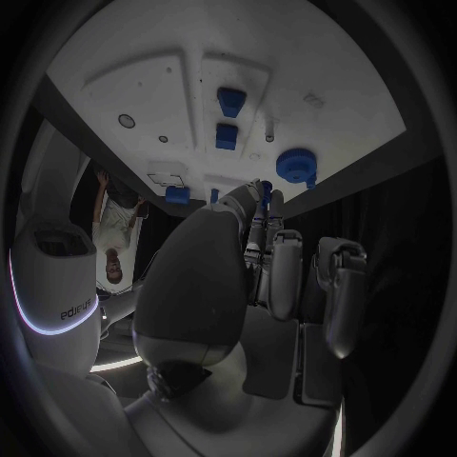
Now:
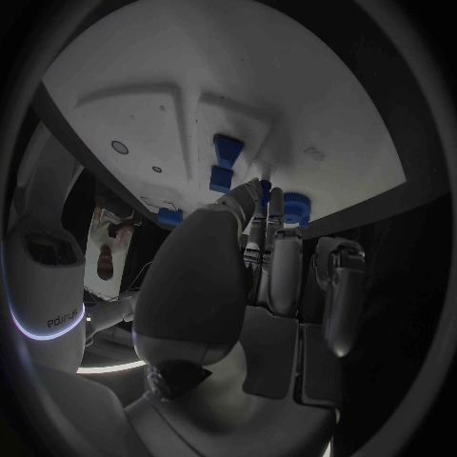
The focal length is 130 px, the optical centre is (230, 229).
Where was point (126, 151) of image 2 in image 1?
[132, 124]
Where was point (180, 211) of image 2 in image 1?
[187, 189]
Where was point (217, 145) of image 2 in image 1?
[221, 99]
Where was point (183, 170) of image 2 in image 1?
[189, 135]
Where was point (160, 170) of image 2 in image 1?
[166, 140]
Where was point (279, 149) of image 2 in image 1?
[280, 99]
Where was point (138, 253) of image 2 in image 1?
[148, 245]
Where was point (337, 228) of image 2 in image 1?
[345, 191]
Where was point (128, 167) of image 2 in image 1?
[134, 142]
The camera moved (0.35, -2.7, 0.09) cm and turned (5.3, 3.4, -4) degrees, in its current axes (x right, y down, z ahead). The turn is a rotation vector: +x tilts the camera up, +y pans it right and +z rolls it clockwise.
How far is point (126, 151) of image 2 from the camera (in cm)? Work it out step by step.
Same point in image 1: (132, 124)
Lens distortion: too large to triangulate
Estimated depth ≈ 11.2 cm
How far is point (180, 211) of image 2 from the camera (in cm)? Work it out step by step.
Same point in image 1: (187, 189)
Lens distortion: too large to triangulate
Estimated depth ≈ 30.8 cm
